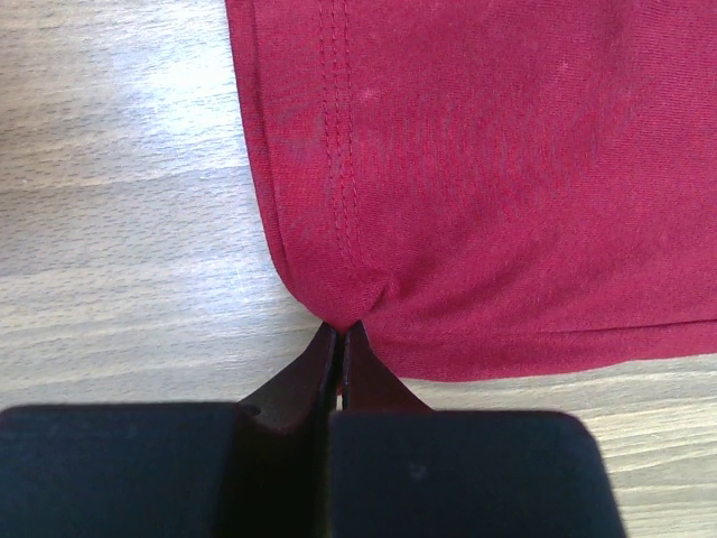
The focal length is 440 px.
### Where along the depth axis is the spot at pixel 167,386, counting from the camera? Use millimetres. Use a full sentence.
The range from the camera to the spot at pixel 167,386 is 161mm.

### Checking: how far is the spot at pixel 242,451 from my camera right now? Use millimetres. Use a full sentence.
In this image, the depth of the spot at pixel 242,451 is roughly 39mm.

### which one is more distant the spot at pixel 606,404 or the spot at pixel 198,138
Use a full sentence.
Ranking the spot at pixel 606,404 and the spot at pixel 198,138 by depth, the farther comes out as the spot at pixel 606,404.

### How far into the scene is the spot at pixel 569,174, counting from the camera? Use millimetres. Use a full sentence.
The camera depth at the spot at pixel 569,174 is 134mm.

